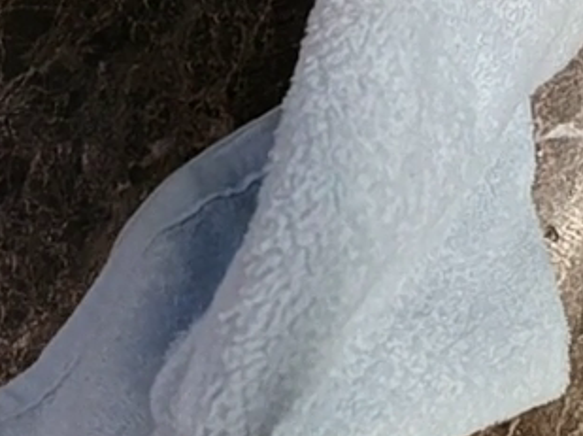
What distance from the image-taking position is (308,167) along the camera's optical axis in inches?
4.35

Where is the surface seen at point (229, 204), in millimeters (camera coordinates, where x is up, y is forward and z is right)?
(4, 216, -21)

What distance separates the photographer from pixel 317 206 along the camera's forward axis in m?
0.109

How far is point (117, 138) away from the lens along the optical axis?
9.17 inches

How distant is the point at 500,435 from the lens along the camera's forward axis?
247 millimetres

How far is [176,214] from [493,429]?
152mm

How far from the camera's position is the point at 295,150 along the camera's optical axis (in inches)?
4.41

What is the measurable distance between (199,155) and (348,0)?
119 millimetres

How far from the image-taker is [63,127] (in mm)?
234

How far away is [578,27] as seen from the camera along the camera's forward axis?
0.177 metres

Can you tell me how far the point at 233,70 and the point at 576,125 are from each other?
0.415 feet

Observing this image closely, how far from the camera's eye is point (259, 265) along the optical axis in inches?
4.00

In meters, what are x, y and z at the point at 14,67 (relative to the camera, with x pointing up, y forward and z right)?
(0.058, 0.230, -0.107)

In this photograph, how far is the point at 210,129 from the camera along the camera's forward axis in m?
0.229

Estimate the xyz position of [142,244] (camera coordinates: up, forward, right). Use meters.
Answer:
(-0.010, 0.229, -0.053)

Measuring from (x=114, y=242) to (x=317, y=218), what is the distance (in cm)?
15.2

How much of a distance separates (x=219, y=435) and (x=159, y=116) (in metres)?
0.163

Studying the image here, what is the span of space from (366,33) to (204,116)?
0.117 m
